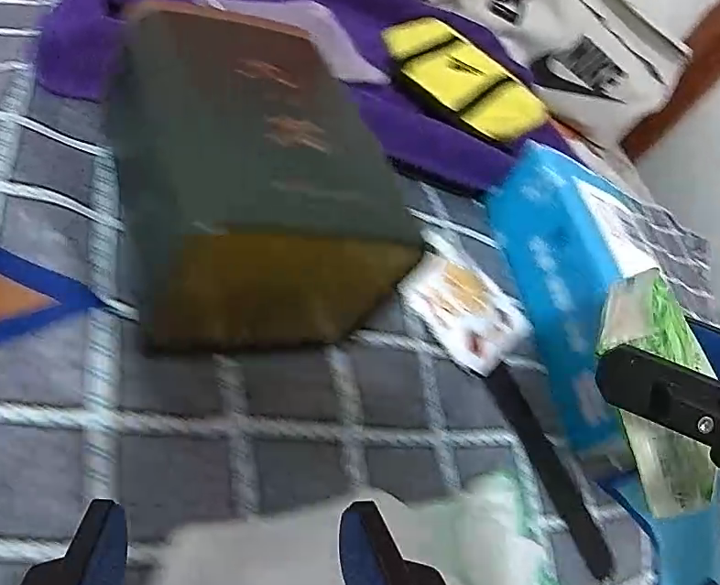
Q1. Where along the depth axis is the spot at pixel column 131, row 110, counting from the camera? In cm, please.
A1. The depth is 16.8 cm.

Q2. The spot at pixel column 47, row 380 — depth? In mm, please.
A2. 139 mm or so.

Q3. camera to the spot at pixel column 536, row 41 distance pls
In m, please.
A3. Around 0.478 m.

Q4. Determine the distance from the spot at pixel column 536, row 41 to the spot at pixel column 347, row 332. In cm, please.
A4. Best guess: 41.6 cm.

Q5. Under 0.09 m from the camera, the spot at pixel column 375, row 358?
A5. No.

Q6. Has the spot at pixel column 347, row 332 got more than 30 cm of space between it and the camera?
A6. No.

